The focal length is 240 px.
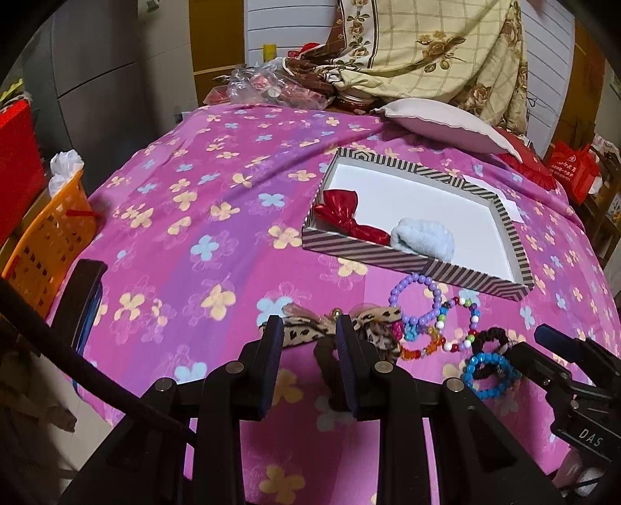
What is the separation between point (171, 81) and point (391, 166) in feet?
5.017

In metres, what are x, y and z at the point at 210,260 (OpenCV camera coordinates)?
(-0.124, -0.001, 0.276)

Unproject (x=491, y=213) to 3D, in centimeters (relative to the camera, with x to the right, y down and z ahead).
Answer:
(35.6, -9.4, 36.4)

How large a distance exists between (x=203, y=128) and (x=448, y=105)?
686 mm

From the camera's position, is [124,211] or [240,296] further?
[124,211]

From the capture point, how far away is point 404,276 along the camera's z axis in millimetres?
272

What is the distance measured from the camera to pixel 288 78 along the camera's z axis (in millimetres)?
721

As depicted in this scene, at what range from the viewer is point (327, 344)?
20.6cm

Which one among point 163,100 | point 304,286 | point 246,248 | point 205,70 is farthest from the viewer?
point 163,100

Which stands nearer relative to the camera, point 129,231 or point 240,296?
point 240,296

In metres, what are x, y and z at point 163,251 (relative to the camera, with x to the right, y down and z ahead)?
(-0.198, -0.013, 0.279)

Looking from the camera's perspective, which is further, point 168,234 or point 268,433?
point 168,234

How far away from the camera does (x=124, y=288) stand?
0.241 meters

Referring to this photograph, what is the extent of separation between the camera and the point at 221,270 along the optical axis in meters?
0.268

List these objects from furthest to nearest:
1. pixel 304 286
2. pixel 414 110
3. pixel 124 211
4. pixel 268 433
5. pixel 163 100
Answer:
1. pixel 163 100
2. pixel 414 110
3. pixel 124 211
4. pixel 304 286
5. pixel 268 433

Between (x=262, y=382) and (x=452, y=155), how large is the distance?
65.3cm

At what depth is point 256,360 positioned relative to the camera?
84 mm

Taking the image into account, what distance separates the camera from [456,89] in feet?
2.002

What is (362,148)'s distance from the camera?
47.0 cm

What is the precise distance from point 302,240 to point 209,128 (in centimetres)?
50.1

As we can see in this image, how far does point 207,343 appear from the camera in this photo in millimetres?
211

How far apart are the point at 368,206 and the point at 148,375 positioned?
14.26 inches

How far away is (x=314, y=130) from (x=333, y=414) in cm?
59.3
